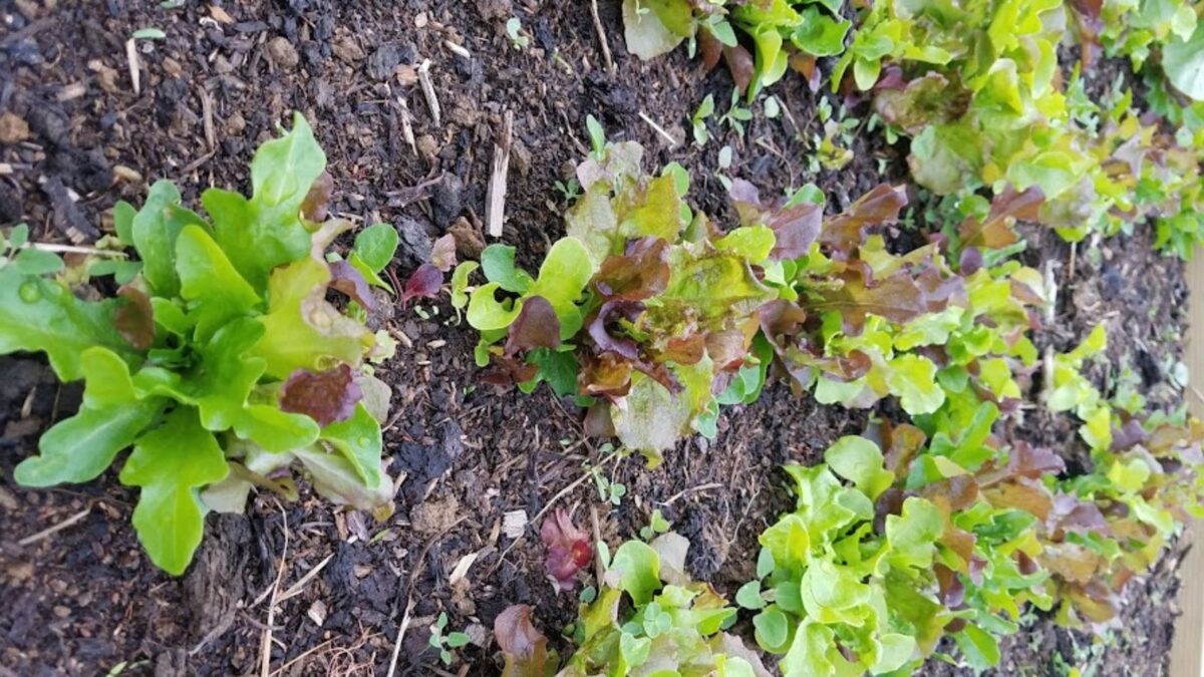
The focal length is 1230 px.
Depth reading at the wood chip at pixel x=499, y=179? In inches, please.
20.2
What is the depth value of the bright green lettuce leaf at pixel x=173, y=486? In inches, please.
15.9
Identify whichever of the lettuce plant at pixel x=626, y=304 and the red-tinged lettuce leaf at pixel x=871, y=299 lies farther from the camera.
red-tinged lettuce leaf
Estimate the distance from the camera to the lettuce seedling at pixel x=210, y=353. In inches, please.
16.5
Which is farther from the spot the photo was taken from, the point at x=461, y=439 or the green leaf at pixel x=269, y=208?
point at x=461, y=439
